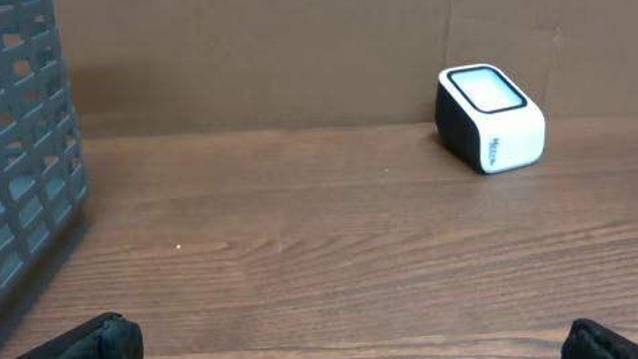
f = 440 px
the spot at pixel (179, 101) observed depth	24.7 inches
the spot at pixel (635, 112) z-depth	24.0 inches
the spot at pixel (240, 22) distance from lens	22.6 inches
the spot at pixel (240, 22) ↔ the spot at pixel (217, 329) distance	15.8 inches
the spot at pixel (439, 123) depth from viewpoint	21.4 inches
